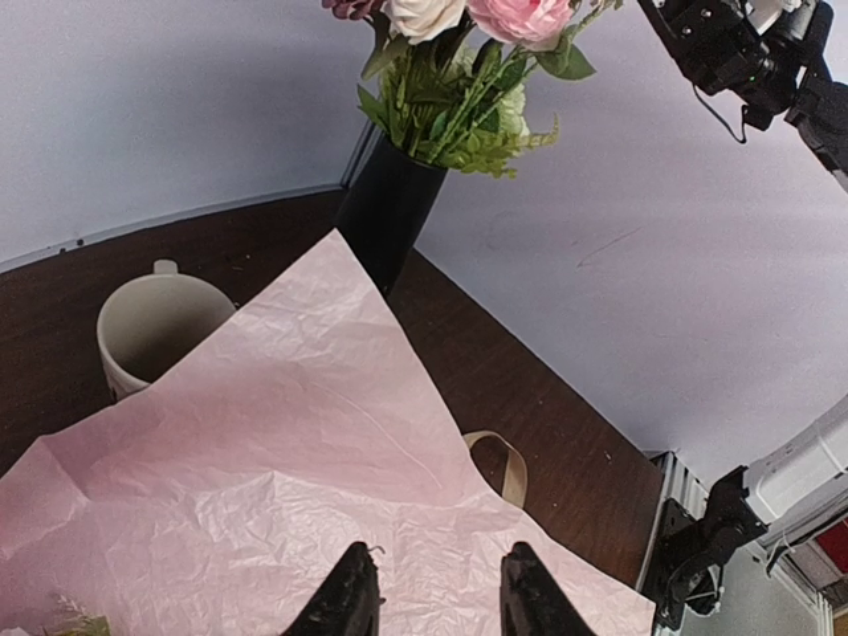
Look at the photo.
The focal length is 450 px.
Does `assert z(the cream mug) <= z(the black vase)` pass, with z the distance along the camera's optical axis? yes
The cream mug would fall on which page of a book spread, right or left, if the image is printed mirrored? right
Which way should I push the black vase to get it farther from the cream mug: left or right, from the camera's view? right
